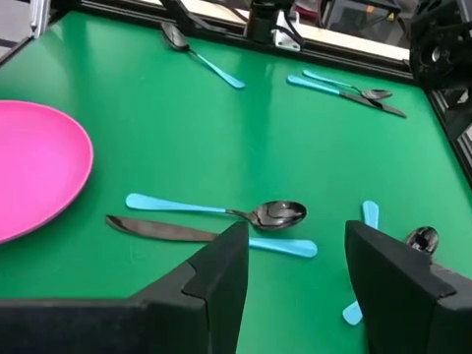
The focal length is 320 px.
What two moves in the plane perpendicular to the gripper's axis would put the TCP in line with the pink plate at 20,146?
Left 29.2 cm and down 3.7 cm.
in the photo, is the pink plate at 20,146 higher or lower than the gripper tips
Higher.
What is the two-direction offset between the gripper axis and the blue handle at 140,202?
Left 15.0 cm and down 9.3 cm.
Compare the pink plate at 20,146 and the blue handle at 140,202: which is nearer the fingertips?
The blue handle.
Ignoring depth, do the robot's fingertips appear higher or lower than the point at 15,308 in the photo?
Higher.
